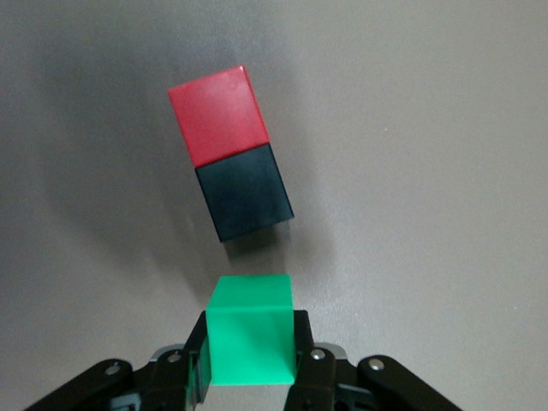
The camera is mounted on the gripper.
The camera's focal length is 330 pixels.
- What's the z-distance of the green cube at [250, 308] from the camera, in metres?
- Maybe 0.132 metres.
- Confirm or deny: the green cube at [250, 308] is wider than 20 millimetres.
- yes
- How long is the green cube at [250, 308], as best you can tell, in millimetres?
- Best guess, 50 millimetres.
